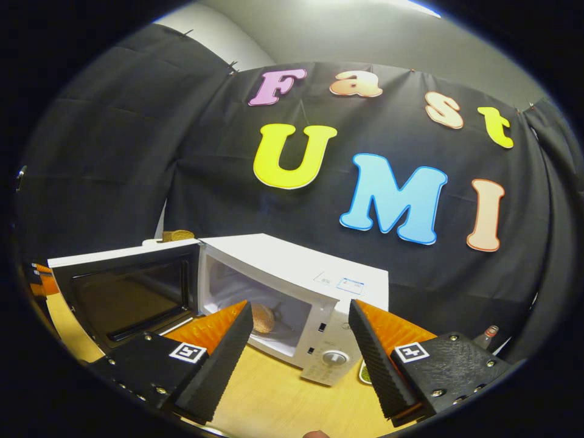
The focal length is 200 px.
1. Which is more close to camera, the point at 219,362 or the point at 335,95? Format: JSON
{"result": "point at 219,362"}
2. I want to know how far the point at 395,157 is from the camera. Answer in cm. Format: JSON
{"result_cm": 58.3}
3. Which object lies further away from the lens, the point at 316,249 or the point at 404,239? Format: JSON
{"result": "point at 316,249"}
